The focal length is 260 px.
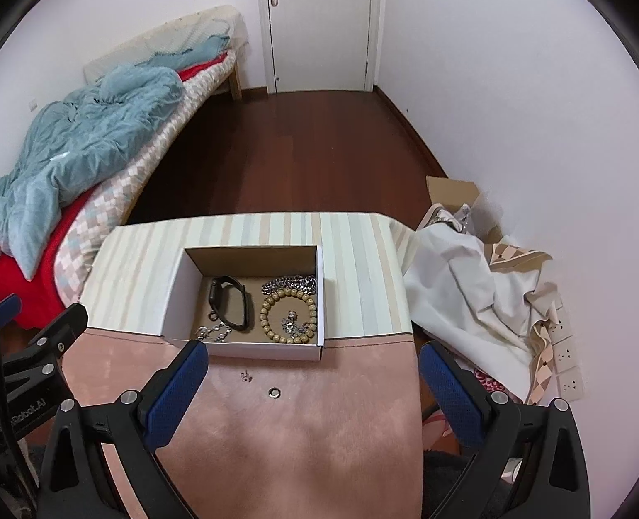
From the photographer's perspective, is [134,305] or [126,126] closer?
[134,305]

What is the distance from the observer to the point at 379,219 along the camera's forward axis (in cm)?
42.4

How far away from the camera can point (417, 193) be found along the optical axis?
1152 millimetres

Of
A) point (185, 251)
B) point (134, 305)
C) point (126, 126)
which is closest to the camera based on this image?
point (185, 251)

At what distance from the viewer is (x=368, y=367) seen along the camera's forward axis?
0.288 m

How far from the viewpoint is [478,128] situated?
0.774 metres

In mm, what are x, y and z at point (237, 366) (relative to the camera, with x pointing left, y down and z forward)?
(101, 132, 286)

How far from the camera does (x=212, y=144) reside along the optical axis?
55.02 inches

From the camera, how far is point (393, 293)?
0.345m

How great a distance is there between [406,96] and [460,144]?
0.736m

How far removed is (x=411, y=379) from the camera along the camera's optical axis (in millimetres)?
278

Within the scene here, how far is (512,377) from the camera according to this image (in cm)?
45.5

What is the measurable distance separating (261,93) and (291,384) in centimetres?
238.0

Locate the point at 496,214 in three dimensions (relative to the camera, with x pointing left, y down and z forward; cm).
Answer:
(-63.2, -16.6, 74.4)

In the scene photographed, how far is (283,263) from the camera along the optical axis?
12.86 inches

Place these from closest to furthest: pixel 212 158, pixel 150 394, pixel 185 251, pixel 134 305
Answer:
pixel 150 394, pixel 185 251, pixel 134 305, pixel 212 158

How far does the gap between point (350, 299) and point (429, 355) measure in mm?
244

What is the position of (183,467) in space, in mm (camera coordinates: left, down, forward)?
(167, 255, 201)

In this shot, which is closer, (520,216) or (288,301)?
(288,301)

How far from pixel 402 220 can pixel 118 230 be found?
3.312 feet

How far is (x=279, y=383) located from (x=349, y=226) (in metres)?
0.261

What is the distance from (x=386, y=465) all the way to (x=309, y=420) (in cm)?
11.0

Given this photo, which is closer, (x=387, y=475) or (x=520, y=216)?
(x=387, y=475)
